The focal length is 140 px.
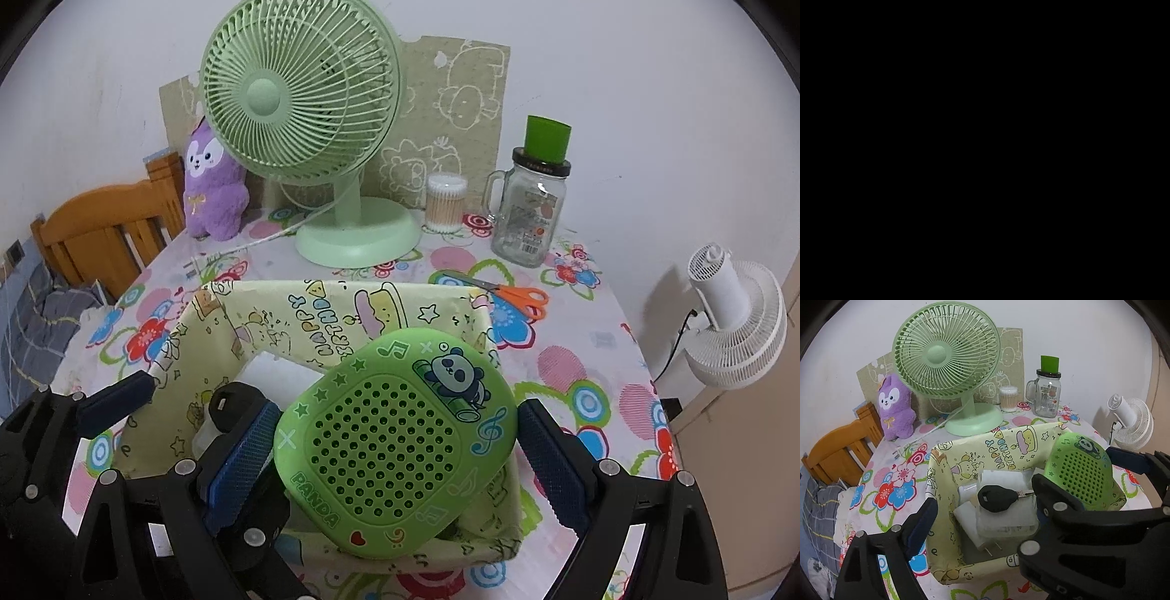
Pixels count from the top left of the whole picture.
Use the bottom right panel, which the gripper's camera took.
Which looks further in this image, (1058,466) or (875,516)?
(875,516)

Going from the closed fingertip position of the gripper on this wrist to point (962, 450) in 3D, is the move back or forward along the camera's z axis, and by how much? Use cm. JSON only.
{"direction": "forward", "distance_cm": 6.0}

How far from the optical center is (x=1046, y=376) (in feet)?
0.99

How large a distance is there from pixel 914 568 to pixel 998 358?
0.38 m

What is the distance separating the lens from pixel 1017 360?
15.07 inches

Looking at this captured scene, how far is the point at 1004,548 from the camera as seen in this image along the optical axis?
0.16 m

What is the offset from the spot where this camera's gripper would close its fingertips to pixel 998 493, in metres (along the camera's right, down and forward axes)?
(0.012, -0.005, 0.001)

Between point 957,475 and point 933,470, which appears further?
point 957,475

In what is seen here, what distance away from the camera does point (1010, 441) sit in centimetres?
19.6

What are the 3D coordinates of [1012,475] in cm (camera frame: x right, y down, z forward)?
(3.1, 1.7, 16.8)

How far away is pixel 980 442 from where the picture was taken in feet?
0.62

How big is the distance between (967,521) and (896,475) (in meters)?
0.23

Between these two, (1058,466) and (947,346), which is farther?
(947,346)

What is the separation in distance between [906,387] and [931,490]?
1.216 ft

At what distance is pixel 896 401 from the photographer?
0.33m

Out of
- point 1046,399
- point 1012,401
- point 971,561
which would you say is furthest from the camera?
point 1012,401

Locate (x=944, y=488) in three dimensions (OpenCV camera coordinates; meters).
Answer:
(-0.052, 0.033, 0.166)

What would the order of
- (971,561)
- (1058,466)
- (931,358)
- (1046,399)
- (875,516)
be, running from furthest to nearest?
(1046,399)
(875,516)
(931,358)
(971,561)
(1058,466)

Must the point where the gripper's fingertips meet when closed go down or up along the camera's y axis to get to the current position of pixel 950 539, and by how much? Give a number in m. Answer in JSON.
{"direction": "down", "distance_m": 0.046}

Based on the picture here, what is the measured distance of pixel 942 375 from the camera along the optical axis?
21.4 cm

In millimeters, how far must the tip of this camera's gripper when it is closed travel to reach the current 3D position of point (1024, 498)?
38

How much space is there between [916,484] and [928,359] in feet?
0.79

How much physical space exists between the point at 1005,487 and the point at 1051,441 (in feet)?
0.39

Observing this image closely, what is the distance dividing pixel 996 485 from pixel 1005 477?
0.054ft

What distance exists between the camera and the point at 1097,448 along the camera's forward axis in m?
0.12

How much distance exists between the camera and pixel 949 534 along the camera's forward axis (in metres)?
0.13

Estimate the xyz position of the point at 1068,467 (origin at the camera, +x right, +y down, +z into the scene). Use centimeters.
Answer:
(7.1, 0.5, 10.8)
